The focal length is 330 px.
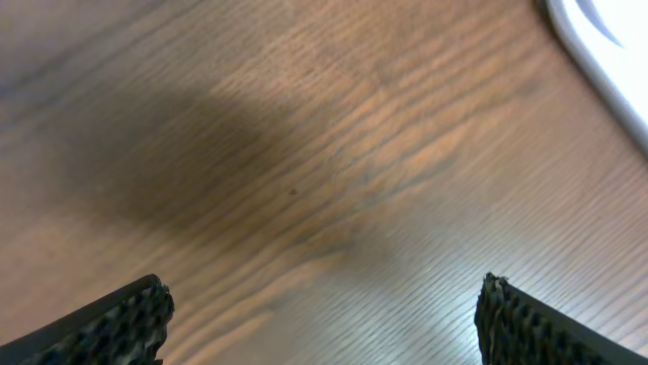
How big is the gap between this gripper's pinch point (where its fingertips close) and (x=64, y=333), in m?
0.059

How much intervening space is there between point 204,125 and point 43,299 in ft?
0.500

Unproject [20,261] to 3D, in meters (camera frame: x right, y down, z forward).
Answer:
(-0.199, 0.051, 0.212)

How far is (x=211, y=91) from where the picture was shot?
0.729ft

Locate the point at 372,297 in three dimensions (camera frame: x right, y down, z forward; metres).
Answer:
(0.030, 0.075, 0.214)

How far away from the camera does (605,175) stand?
0.731 ft

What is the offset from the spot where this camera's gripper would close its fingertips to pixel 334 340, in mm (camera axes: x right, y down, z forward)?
(6, 68, 116)

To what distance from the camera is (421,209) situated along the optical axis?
0.219 m

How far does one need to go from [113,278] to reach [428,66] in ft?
0.831

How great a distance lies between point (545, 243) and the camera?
219 millimetres

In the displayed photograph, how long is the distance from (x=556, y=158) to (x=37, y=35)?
0.365 m

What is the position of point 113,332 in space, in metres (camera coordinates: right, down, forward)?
(-0.049, 0.034, 0.075)

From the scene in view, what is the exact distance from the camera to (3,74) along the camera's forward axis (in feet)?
0.725

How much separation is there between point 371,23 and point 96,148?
0.205m

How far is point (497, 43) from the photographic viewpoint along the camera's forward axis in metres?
0.228

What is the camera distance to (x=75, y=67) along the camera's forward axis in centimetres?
22.2

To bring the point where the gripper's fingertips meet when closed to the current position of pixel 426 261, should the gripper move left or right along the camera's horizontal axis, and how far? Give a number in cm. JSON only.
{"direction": "right", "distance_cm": 6.7}

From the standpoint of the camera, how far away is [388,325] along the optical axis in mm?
213

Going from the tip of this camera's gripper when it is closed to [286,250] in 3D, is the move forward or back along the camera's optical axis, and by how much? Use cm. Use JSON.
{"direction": "forward", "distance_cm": 12.0}

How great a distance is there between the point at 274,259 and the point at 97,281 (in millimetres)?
116

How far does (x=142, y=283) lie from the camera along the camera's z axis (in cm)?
8.7

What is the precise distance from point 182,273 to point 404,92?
0.624ft
